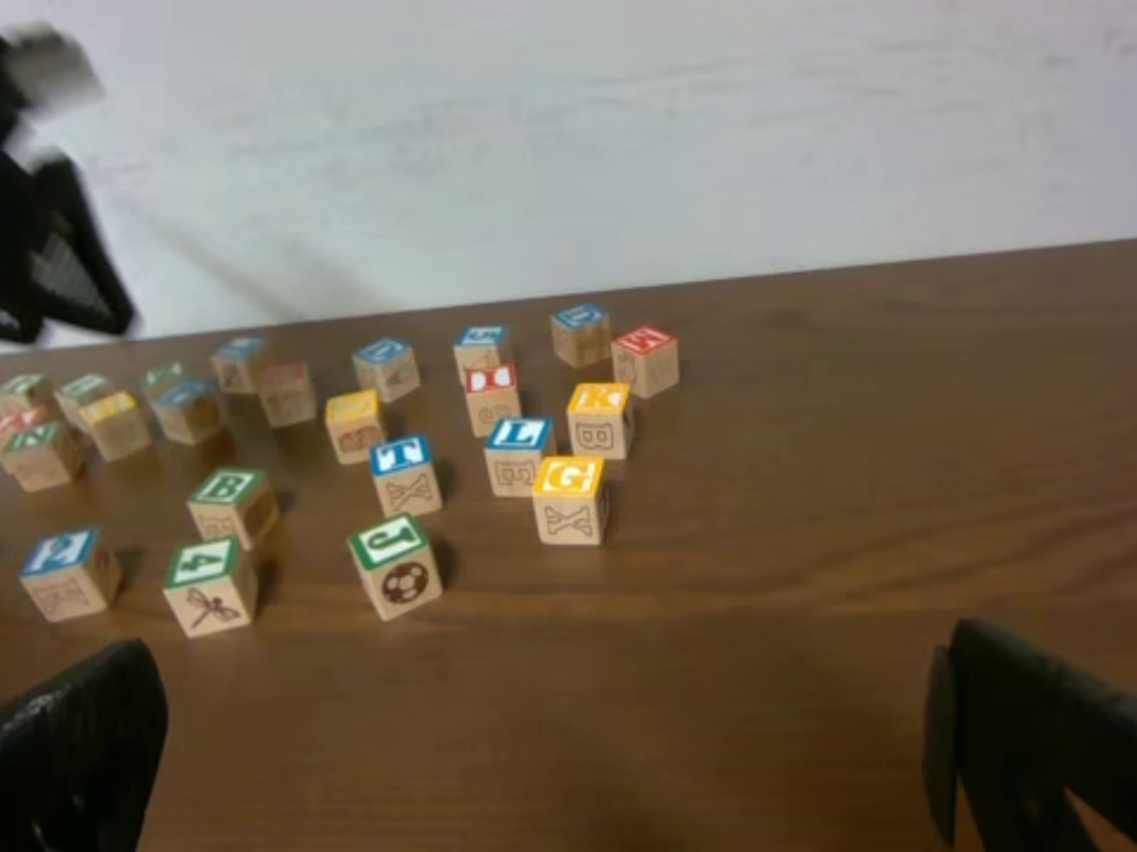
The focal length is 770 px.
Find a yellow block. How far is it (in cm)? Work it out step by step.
Pixel: (572, 474)
Edge pixels: (536, 476), (602, 476)
Size in the image = 602 - 536 = 66 px
Physical size ≈ 3.1 cm
Distance from the camera = focal length * physical size / size in the image = 770 * 3.1 / 66 = 36.2 cm
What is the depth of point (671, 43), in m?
0.517
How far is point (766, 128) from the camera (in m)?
0.541
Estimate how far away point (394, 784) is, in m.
0.268
